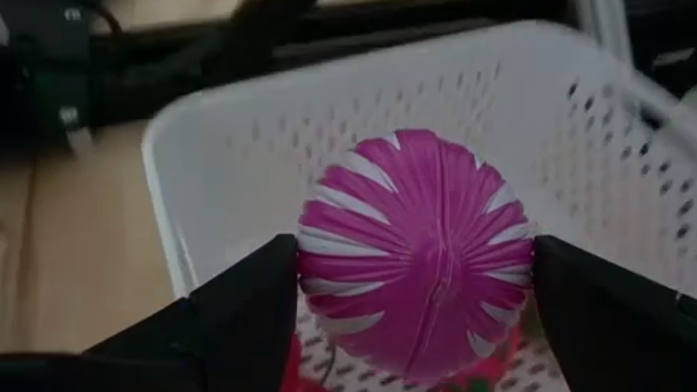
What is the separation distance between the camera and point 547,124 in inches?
9.37

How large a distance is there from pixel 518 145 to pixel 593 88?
2.03 inches

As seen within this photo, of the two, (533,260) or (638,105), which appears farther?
(638,105)

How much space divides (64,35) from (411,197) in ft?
0.949

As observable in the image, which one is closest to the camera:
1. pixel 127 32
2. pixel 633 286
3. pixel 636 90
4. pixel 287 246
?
pixel 633 286

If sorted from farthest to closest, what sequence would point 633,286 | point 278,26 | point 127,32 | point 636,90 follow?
point 127,32 > point 278,26 > point 636,90 > point 633,286

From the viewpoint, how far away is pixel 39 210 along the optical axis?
248 mm

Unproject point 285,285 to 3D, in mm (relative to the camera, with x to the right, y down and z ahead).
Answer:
(-12, 17, 94)

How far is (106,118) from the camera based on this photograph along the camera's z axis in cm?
28.3

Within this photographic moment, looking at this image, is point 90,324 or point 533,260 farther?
point 90,324

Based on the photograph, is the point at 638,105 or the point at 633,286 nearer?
the point at 633,286

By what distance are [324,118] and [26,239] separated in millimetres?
157

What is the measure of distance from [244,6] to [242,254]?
14.2 centimetres

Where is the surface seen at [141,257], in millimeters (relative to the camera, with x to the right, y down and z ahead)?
(-98, 29, 233)

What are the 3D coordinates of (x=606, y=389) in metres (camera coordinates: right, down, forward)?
(0.042, 0.032, 0.078)

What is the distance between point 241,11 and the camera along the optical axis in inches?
10.77

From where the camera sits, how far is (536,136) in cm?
24.5

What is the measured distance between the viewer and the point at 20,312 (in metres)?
0.214

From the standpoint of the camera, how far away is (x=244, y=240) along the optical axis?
0.227m

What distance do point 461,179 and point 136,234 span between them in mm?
189

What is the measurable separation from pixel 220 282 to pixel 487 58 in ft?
0.604

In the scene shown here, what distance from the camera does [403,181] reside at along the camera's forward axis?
0.104 metres

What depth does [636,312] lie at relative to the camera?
0.069m
